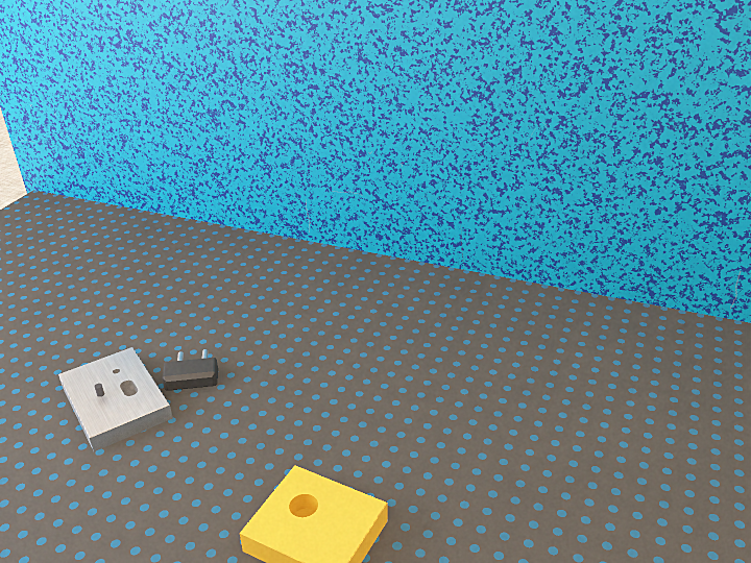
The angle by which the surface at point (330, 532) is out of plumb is 90°.
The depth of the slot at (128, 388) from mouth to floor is 0.009 m.
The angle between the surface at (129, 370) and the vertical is 90°.
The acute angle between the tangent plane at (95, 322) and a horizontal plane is 0°.
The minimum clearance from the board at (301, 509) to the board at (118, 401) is 0.113 m.
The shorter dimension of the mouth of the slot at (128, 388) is 0.010 m.
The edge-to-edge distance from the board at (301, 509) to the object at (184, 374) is 0.117 m.
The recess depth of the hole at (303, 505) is 0.013 m.
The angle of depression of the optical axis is 33°.
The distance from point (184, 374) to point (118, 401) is 0.050 m.
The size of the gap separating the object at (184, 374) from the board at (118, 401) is 0.006 m.
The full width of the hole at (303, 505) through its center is 0.018 m.
